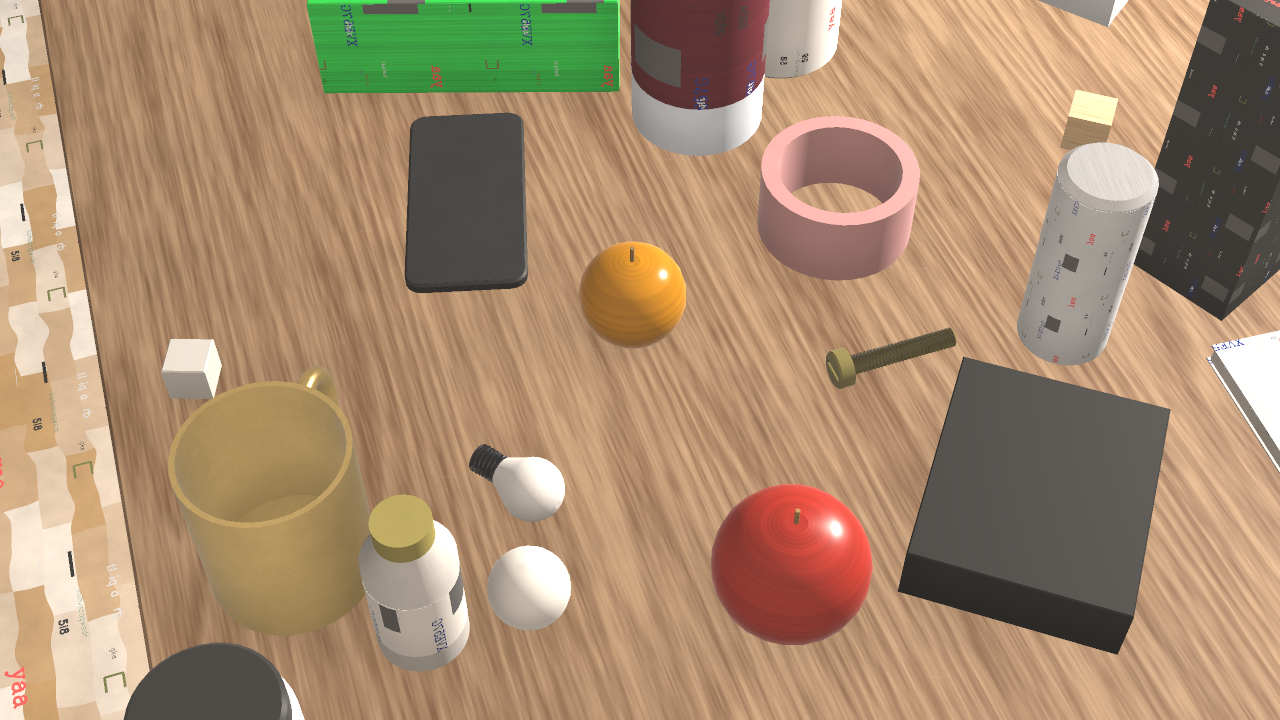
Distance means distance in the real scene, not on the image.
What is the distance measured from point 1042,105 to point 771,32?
0.192 metres

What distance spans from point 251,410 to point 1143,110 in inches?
24.89

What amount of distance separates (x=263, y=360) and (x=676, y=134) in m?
0.304

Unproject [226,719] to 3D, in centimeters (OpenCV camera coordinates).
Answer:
(-16.9, 14.7, 65.8)

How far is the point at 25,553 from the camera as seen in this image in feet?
5.225

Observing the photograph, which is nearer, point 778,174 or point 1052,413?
point 1052,413

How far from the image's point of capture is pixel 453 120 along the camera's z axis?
3.525ft

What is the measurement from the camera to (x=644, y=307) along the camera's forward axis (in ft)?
3.002

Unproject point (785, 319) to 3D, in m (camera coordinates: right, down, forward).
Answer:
(0.088, -0.024, 0.971)

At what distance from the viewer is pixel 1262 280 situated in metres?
0.980

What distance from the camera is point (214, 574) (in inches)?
31.76

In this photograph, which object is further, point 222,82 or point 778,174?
point 222,82

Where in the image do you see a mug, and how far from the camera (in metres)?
[271,477], 0.868 metres

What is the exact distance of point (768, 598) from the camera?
2.556 ft

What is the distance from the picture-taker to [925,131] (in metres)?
1.078

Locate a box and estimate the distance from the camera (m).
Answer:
[466, 45], 1.073 m

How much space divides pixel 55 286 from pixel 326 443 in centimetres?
111.0

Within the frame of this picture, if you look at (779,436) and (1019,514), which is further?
(779,436)

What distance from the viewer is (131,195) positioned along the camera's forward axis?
1.041 m
